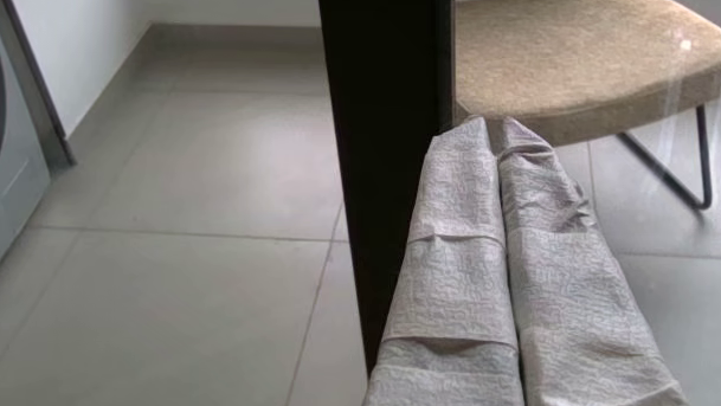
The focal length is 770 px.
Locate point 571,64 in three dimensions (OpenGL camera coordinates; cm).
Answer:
(41.1, 26.5, -146.4)

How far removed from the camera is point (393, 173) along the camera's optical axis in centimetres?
61.8

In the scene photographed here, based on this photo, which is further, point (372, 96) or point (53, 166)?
point (53, 166)

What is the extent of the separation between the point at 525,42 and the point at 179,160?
897 mm

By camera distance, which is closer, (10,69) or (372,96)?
(372,96)

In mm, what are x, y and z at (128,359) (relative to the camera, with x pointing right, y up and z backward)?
(-440, -304, -1530)

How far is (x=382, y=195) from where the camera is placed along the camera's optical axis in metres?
0.640

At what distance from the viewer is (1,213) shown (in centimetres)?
169.7

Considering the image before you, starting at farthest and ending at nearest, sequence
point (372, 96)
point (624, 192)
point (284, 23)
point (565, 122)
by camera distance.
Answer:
point (284, 23) → point (624, 192) → point (565, 122) → point (372, 96)

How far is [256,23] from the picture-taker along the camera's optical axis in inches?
88.59

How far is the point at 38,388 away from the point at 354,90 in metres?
1.186

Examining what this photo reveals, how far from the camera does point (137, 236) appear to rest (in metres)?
1.772

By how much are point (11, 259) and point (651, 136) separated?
150.3 centimetres

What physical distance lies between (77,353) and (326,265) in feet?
1.679

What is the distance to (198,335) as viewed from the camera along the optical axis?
5.084 feet

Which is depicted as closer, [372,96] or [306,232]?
[372,96]

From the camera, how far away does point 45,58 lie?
6.087 feet

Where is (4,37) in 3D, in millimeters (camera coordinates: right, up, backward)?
(-737, 344, -1674)

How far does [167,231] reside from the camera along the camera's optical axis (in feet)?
5.803

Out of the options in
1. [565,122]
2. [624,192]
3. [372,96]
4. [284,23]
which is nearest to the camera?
[372,96]

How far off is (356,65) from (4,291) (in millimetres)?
1387

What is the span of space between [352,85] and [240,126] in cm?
148.0

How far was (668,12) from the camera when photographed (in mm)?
1562
